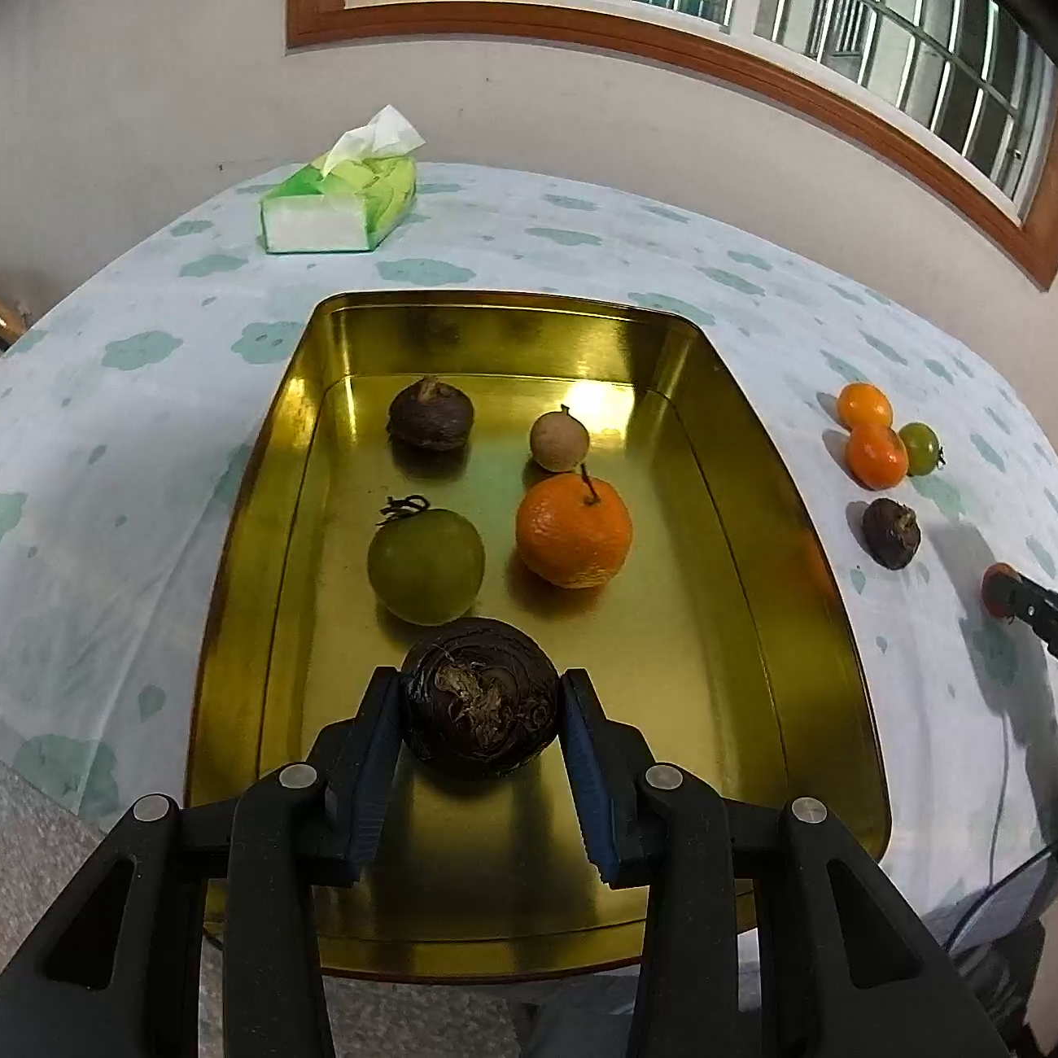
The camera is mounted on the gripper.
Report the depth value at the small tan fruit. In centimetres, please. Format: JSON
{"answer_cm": 19.3}
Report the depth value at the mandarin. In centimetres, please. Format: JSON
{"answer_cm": 15.3}
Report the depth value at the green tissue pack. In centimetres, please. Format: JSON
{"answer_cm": 29.5}
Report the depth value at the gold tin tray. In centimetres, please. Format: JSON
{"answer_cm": 16.3}
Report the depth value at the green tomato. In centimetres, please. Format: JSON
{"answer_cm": 14.3}
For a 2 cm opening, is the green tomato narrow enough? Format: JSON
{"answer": false}
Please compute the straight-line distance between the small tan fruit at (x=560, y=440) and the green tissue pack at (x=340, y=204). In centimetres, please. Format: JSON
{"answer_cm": 27.1}
